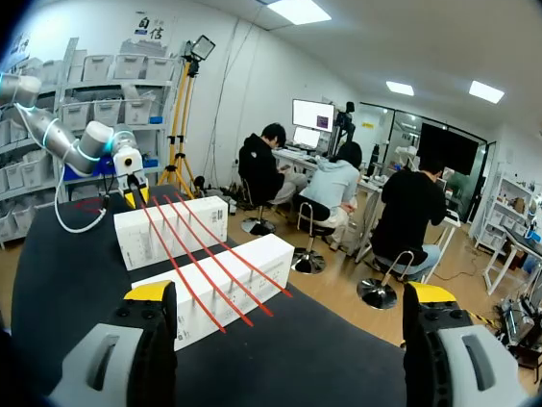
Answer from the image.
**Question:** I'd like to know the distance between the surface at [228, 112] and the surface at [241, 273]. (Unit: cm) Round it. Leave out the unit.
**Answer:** 278

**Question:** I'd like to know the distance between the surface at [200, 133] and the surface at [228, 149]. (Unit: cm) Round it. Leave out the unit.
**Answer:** 54

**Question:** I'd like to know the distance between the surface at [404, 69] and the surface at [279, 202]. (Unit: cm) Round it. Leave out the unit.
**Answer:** 319

